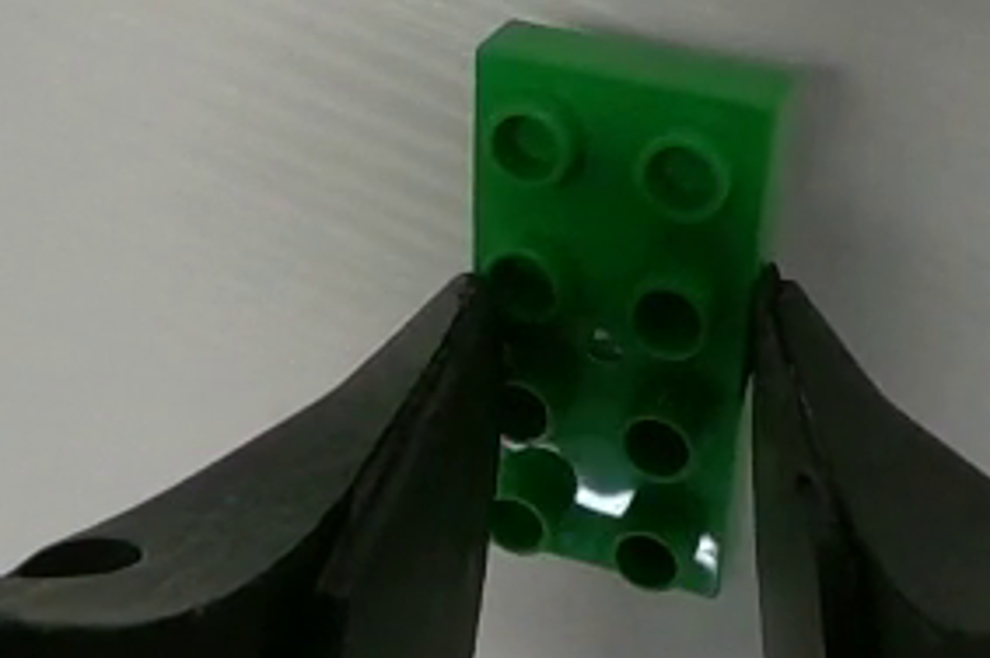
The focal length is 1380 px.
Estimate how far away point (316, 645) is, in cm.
6.5
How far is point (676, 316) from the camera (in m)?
0.146
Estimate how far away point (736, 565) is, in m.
0.188
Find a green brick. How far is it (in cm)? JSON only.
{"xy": [627, 155], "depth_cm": 14.1}
